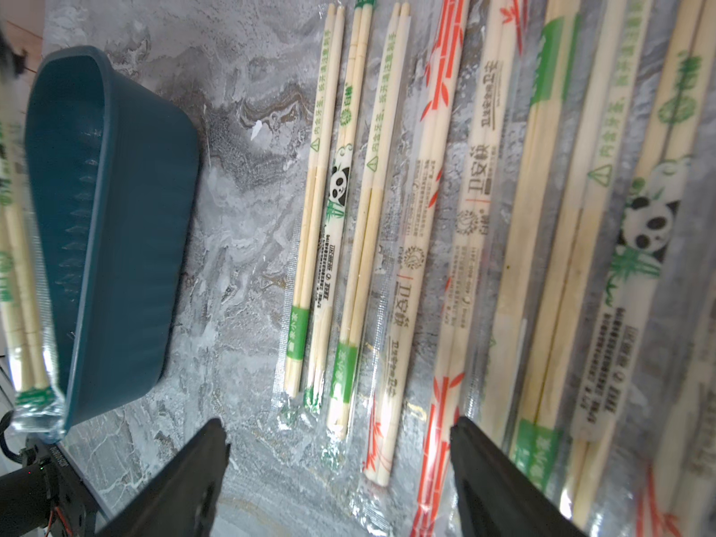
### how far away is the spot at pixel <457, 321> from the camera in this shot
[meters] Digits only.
0.127

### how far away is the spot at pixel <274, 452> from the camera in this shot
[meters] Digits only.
0.181

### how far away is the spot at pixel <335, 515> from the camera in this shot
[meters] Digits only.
0.159

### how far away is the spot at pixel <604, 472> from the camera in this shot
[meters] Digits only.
0.107

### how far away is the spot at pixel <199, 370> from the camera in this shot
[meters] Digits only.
0.217

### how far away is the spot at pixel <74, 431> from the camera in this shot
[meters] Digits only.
0.324

